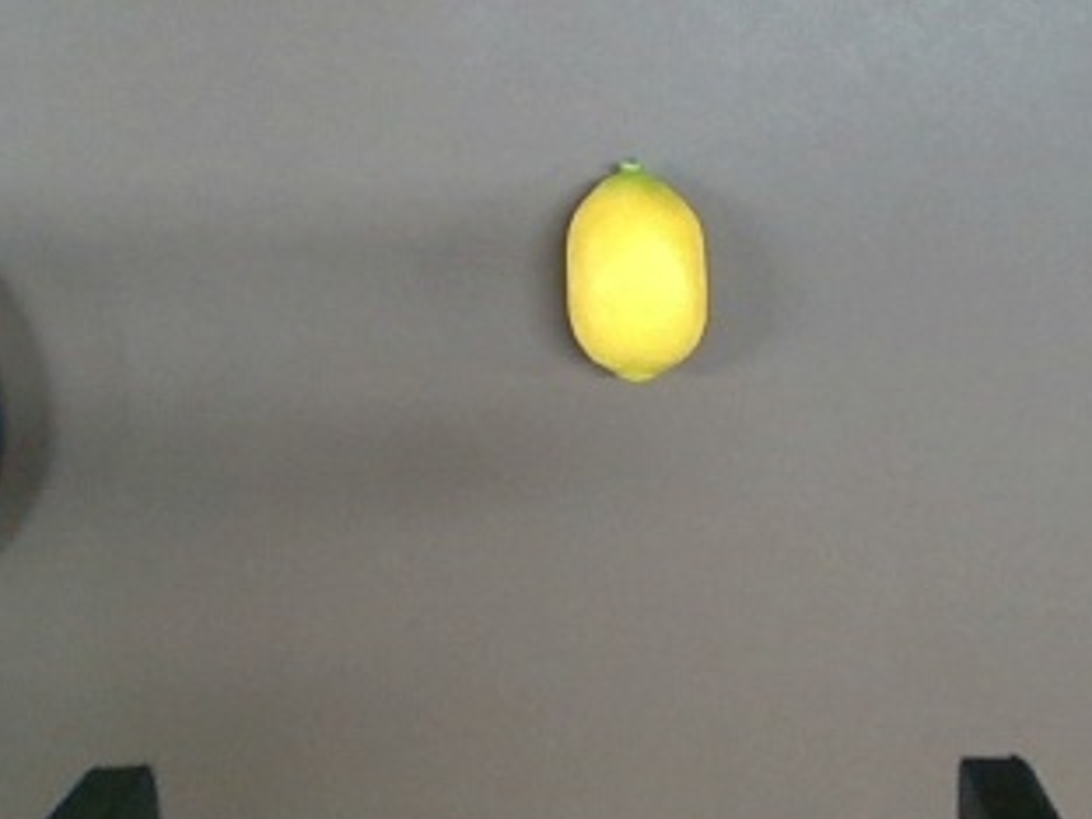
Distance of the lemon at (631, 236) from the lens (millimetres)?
roughly 554 millimetres
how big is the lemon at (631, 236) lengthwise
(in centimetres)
roughly 9.0 centimetres
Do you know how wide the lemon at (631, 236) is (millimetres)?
roughly 56 millimetres
